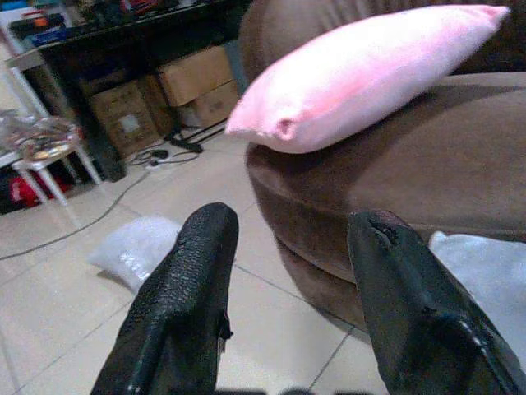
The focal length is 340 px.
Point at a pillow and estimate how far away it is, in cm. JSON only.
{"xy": [358, 72], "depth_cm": 44.0}
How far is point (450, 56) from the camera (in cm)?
49.0
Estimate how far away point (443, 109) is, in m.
0.52
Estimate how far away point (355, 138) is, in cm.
51.9
